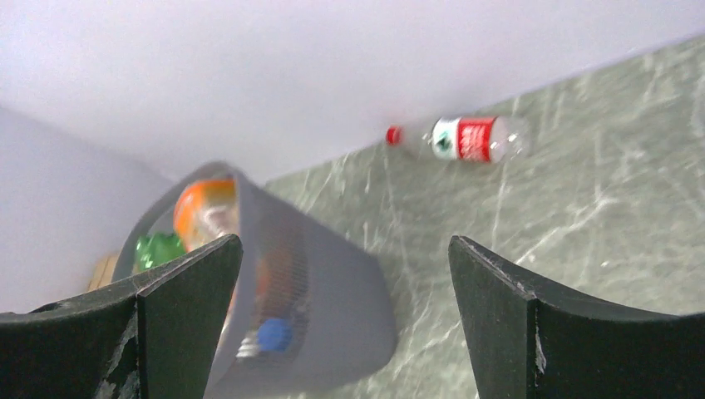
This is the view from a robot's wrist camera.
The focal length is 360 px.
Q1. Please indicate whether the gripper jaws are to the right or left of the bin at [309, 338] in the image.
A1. right

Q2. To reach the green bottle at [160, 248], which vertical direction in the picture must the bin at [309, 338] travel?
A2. up

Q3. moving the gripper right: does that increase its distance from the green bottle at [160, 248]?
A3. yes

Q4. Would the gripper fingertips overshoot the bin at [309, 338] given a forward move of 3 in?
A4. yes

